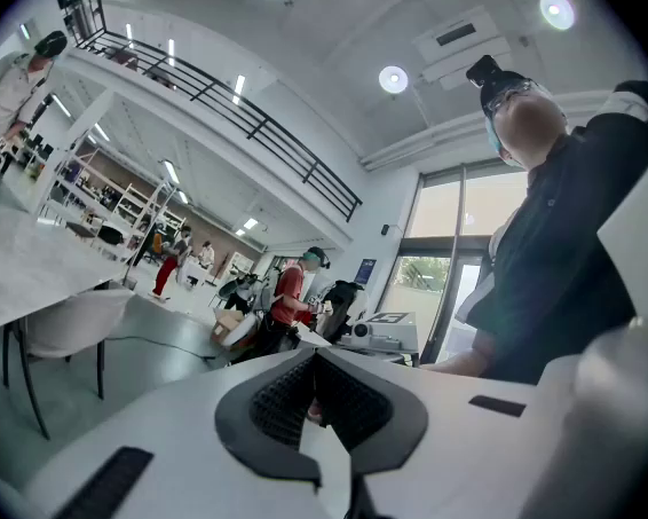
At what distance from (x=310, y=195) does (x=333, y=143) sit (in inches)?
69.87

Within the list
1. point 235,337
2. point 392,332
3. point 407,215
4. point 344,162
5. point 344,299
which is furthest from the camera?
point 344,162

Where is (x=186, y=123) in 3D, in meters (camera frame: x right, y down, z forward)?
(-2.088, -2.139, 1.799)

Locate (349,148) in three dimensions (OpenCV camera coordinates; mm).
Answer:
(674, -2799, 3938)

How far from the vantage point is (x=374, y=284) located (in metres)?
2.62

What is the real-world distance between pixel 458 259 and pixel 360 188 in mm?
2851

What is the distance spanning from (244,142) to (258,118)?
842 mm

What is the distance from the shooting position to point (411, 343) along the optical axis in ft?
0.64

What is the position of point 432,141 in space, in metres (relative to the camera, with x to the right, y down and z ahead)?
(2.132, -2.297, 2.731)

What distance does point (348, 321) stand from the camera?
224.9 centimetres

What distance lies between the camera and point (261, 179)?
257.8cm

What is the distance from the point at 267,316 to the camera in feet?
4.80

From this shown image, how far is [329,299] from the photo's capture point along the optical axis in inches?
99.70

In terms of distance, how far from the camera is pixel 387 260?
2.74 metres

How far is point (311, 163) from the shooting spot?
3.27 metres

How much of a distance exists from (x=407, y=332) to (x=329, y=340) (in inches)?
87.65

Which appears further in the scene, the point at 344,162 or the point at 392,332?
the point at 344,162

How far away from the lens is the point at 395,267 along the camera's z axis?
2.80 m

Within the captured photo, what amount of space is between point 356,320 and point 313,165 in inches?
117.45

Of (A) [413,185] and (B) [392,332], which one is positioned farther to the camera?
(A) [413,185]

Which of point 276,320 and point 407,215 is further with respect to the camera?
point 407,215

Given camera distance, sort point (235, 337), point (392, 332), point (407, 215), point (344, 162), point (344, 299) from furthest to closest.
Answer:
point (344, 162) → point (407, 215) → point (344, 299) → point (235, 337) → point (392, 332)

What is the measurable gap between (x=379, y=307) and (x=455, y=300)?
1.10 metres
